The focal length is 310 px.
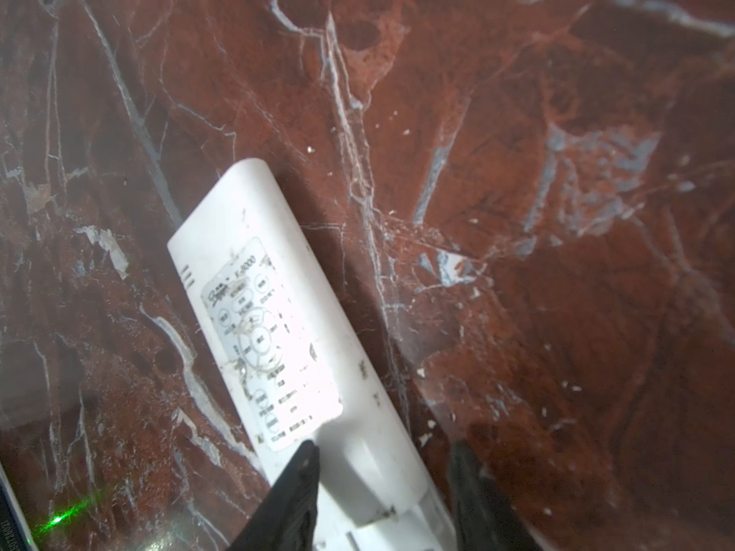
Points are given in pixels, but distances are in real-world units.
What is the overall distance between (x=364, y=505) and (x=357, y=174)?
9.7cm

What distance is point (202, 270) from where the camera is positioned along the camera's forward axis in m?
0.113

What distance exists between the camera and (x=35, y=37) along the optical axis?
20.4 centimetres

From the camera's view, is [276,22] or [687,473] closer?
[687,473]

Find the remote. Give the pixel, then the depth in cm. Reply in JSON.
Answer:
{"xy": [266, 310], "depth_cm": 10.0}

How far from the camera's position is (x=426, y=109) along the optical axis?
0.095 metres

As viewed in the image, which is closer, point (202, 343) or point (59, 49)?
point (202, 343)

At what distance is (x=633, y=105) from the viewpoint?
0.238 feet

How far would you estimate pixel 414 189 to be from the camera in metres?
0.098

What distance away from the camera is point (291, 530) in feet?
0.223

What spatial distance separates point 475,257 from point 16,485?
1.259 feet

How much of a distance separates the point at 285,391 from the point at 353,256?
4.7cm

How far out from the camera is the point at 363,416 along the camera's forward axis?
91 mm

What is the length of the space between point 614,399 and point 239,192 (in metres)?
0.121

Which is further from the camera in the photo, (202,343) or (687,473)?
(202,343)

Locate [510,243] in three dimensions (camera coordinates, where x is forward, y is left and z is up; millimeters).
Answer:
(86, -41, 8)

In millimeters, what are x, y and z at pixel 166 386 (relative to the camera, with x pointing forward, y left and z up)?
(160, 100, -52)

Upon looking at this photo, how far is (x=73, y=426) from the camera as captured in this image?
207 millimetres
